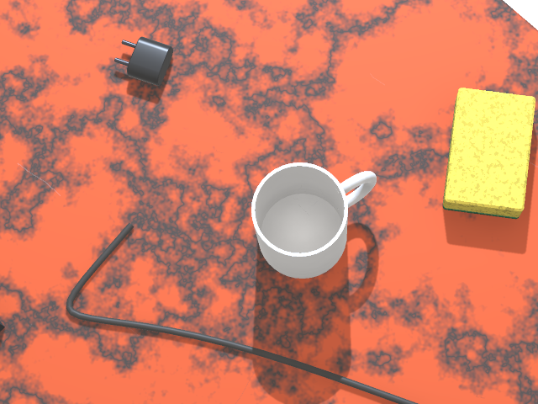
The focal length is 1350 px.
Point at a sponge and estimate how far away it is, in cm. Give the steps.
Location: (489, 153)
Edges: (482, 214), (497, 92)
Size in the image = √((497 − 482)² + (214 − 92)²) = 123 px
Physical size ≈ 11.2 cm
Distance from the camera = focal length × physical size ÷ size in the image = 1350 × 11.2 ÷ 123 = 122.9 cm
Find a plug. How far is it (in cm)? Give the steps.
Location: (148, 60)
Edges: (136, 78), (149, 38)
Size in the image = √((149 − 136)² + (78 − 38)²) = 42 px
Physical size ≈ 4.0 cm
Distance from the camera = focal length × physical size ÷ size in the image = 1350 × 4.0 ÷ 42 = 128.6 cm
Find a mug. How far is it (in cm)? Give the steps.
Location: (305, 217)
Edges: (257, 189), (346, 232)
Size in the image = √((346 − 257)² + (232 − 189)²) = 99 px
Physical size ≈ 8.5 cm
Distance from the camera = focal length × physical size ÷ size in the image = 1350 × 8.5 ÷ 99 = 115.9 cm
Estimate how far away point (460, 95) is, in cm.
123.7
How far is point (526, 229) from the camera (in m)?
1.238
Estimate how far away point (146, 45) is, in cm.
127.4
